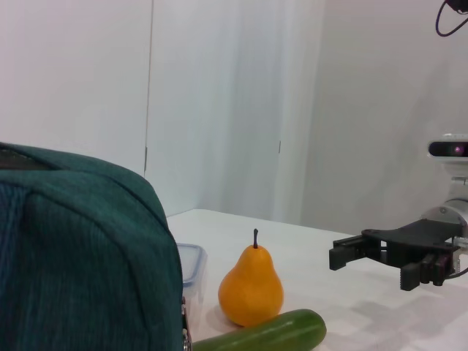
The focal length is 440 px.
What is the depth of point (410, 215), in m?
1.488
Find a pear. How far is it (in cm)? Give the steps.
Position in the image: (251, 289)
Edges: (217, 291), (274, 269)
Size in the image = √((274 - 217)² + (291 - 269)²) = 61 px
Real size ≈ 6.1 cm
Depth = focal length · real size / size in the image = 440 · 6.1 / 61 = 44.0 cm
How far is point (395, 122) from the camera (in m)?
1.527
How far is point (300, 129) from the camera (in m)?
1.511
